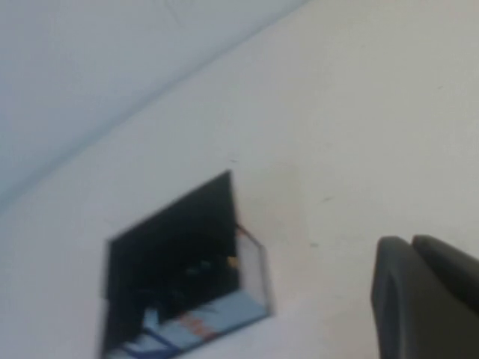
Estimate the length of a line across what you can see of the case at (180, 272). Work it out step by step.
Actual size ≈ 14.7 cm
Opposite edges: (107, 305), (256, 240)
Size in pixels = √((256 − 107)² + (305 − 240)²) = 163 px
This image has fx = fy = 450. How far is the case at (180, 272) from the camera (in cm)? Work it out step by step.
Depth = focal length × actual size ÷ size in pixels = 450 × 14.7 ÷ 163 = 40.6 cm
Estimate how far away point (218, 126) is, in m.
0.604
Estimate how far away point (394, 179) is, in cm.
35.3
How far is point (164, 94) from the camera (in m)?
0.794
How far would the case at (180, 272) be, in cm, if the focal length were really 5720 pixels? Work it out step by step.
Depth = focal length × actual size ÷ size in pixels = 5720 × 14.7 ÷ 163 = 515.9 cm
